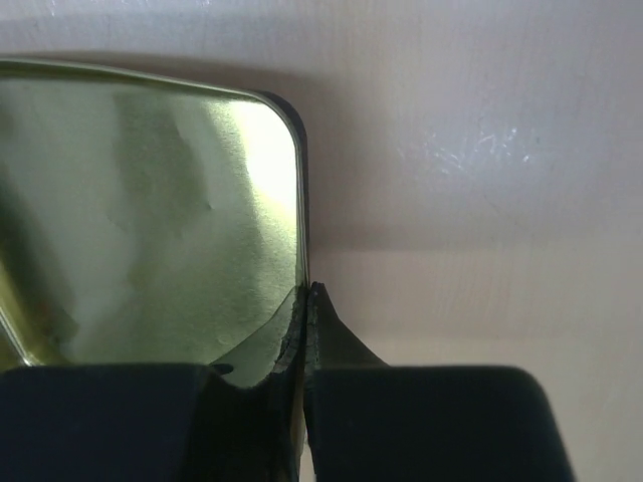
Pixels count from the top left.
Could you tell me how far apart the point at (140, 306) and the point at (271, 93) really are in inches?
4.4 inches.

how far away is the point at (271, 93) from the camera in this shot
Use inches.
5.3 inches.

What depth would a depth sensor at the camera report for the point at (379, 81) in inches?
5.2 inches.

